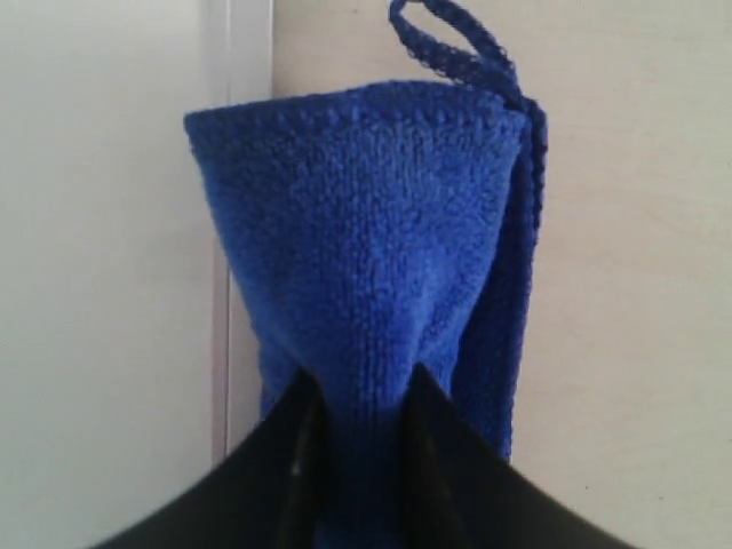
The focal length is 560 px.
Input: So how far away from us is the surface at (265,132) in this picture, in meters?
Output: Somewhere near 0.095 meters.
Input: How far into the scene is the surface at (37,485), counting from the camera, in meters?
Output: It's roughly 0.160 meters from the lens.
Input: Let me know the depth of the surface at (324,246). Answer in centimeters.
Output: About 9.4 centimeters.
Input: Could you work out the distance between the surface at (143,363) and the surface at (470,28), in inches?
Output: I get 4.8 inches.
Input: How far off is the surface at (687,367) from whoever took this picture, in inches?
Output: Depth: 6.9 inches.
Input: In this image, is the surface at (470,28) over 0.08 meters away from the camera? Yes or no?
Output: yes
